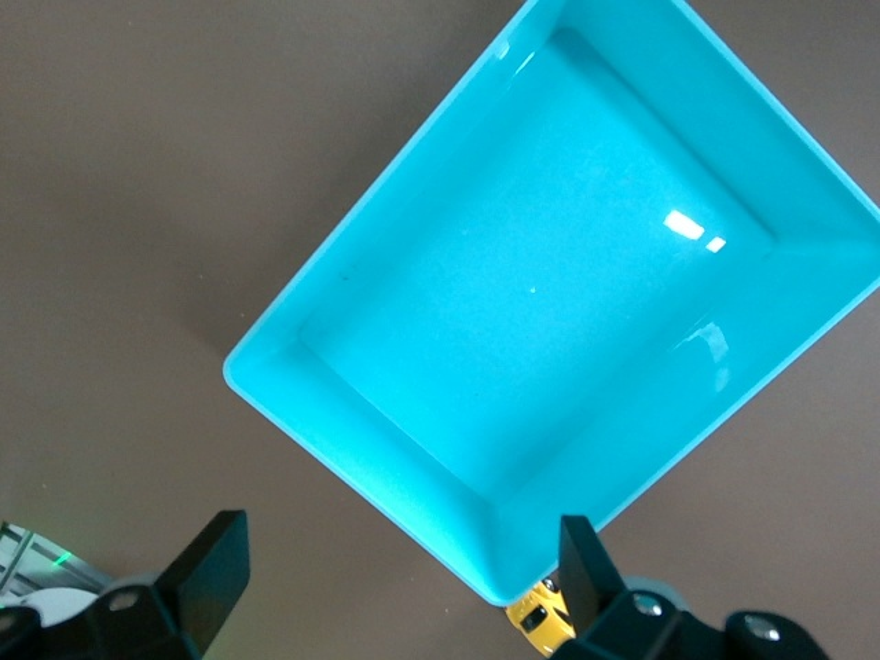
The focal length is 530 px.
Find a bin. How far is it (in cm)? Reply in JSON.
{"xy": [413, 509], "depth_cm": 35.2}
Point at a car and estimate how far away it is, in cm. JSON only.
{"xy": [541, 615], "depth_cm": 43.1}
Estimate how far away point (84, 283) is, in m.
0.42
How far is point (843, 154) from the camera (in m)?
0.36
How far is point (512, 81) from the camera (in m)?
0.36
